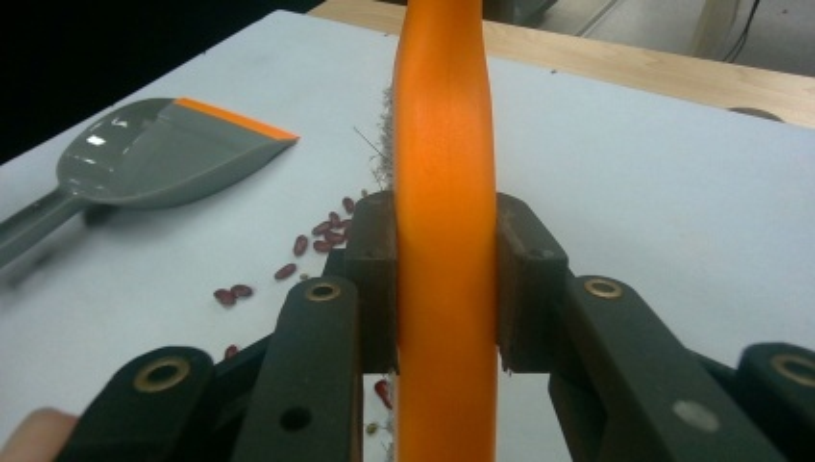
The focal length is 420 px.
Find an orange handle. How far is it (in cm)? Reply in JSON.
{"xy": [443, 110], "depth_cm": 7.3}
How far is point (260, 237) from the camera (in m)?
0.296
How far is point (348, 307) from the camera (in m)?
0.067
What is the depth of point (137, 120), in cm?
41.3
